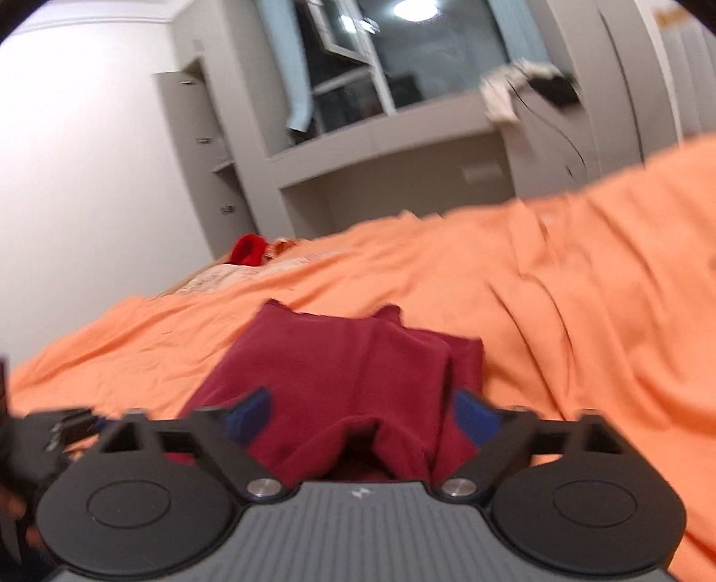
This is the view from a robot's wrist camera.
Question: The spot at pixel (264, 206) or the spot at pixel (586, 344), farther from camera? Tell me briefly.
Answer: I think the spot at pixel (264, 206).

Question: How much distance separates the camera from the spot at pixel (289, 93)? Round it. Tell me briefly.
Answer: Close to 203 cm.

Question: Need depth of the spot at pixel (251, 291) from the camera. Round it. Tell me briefly.
Answer: It's roughly 68 cm from the lens.

